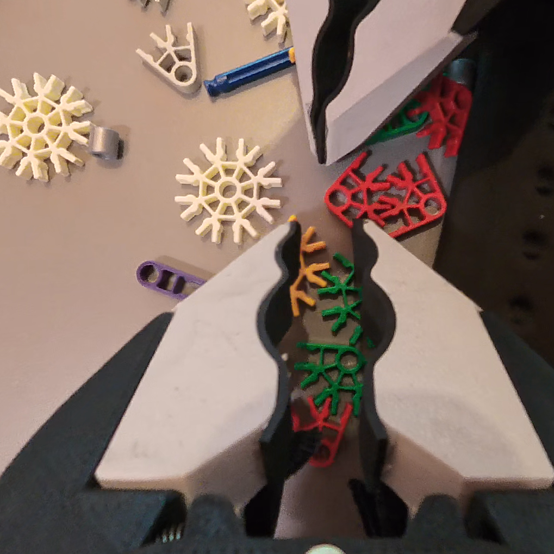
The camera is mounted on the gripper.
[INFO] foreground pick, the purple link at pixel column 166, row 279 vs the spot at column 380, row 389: The spot at column 380, row 389
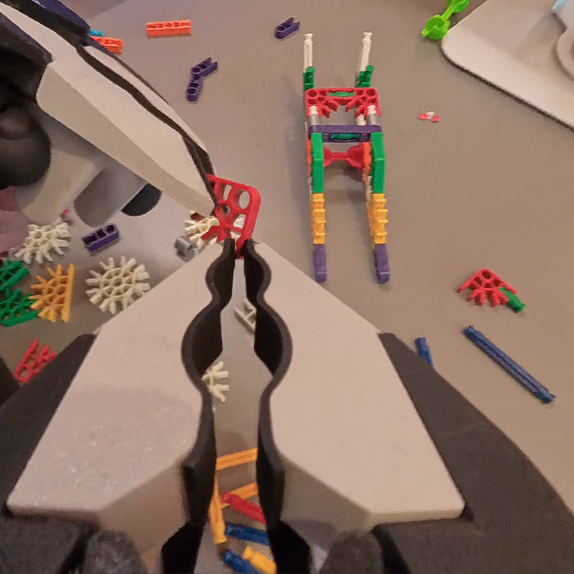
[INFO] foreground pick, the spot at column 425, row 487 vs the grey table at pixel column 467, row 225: The spot at column 425, row 487
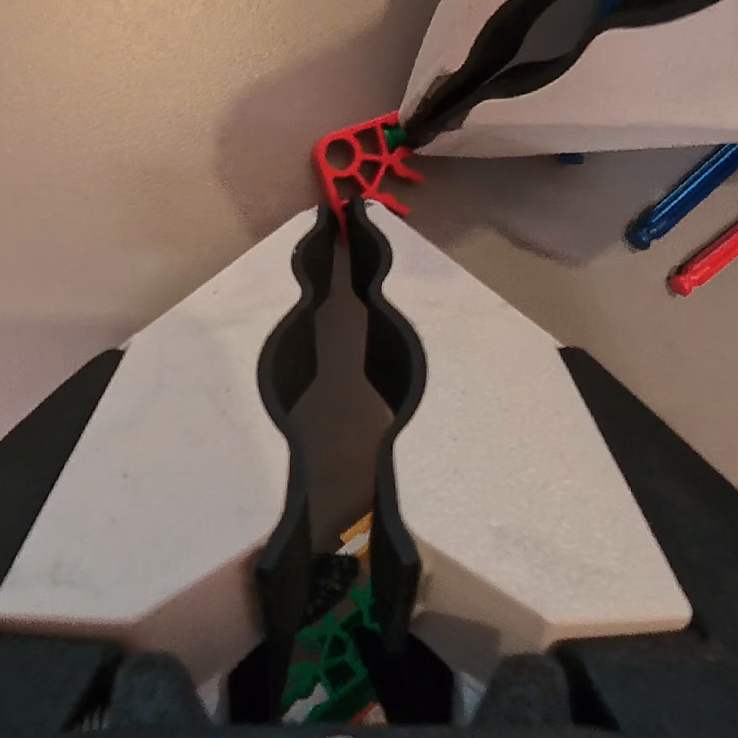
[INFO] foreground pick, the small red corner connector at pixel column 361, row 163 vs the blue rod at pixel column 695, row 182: The small red corner connector
